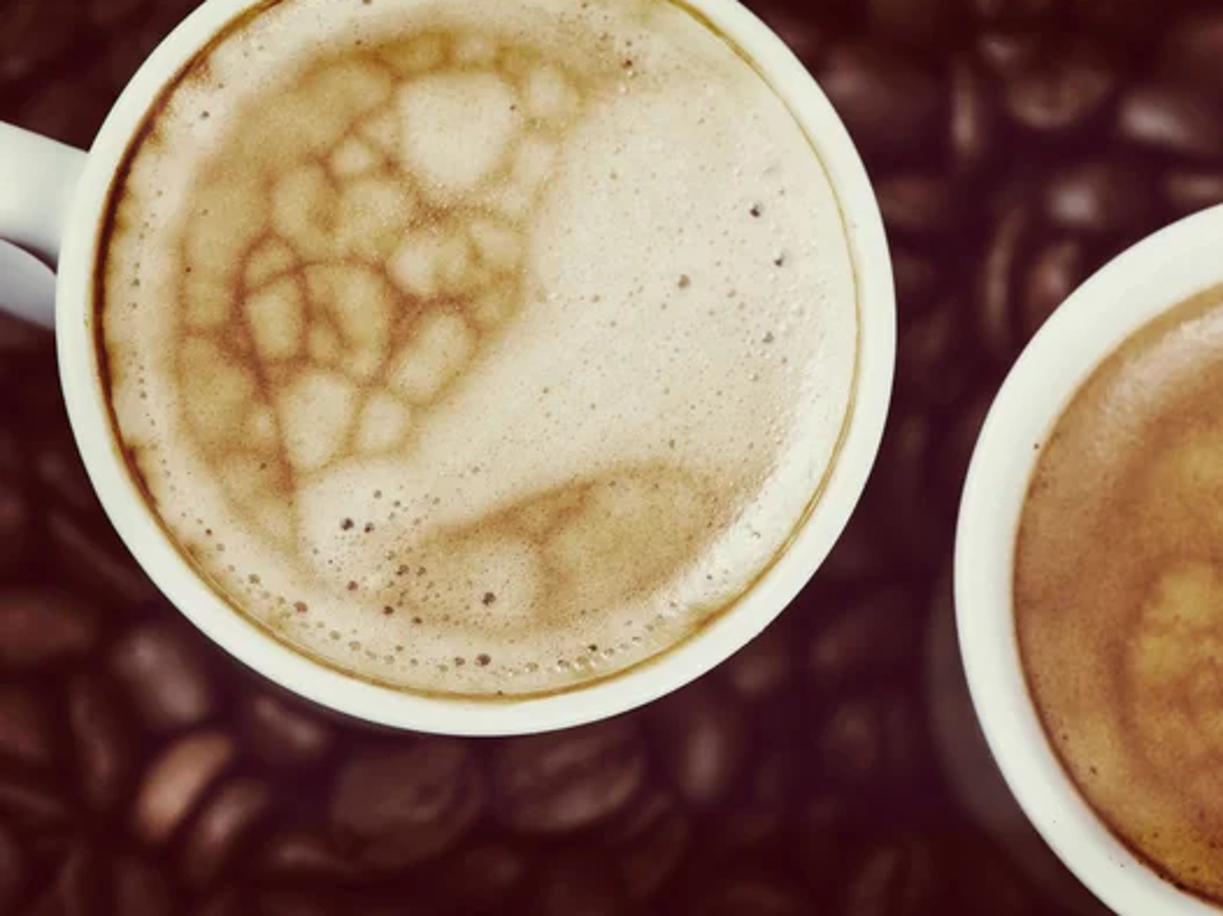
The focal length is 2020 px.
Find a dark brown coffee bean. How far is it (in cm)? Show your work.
Pixel: (1000, 280)
Endpoints: (993, 352), (1012, 205)
Size in the image = sqrt((1012 - 993)**2 + (352 - 205)**2) = 148 px
Physical size ~ 1.2 cm
Distance from the camera = focal length * physical size / size in the image = 2020 * 1.2 / 148 = 16.4 cm
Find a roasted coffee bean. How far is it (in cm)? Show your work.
Pixel: (568, 777)
Endpoints: (494, 800), (642, 754)
Size in the image = sqrt((642 - 494)**2 + (800 - 754)**2) = 155 px
Physical size ~ 1.3 cm
Distance from the camera = focal length * physical size / size in the image = 2020 * 1.3 / 155 = 16.9 cm
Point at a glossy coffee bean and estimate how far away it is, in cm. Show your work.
Pixel: (405, 803)
Endpoints: (333, 831), (480, 773)
Size in the image = sqrt((480 - 333)**2 + (831 - 773)**2) = 158 px
Physical size ~ 1.3 cm
Distance from the camera = focal length * physical size / size in the image = 2020 * 1.3 / 158 = 16.6 cm
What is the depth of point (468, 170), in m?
0.14
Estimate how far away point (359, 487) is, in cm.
14.2
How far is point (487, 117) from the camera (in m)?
0.14
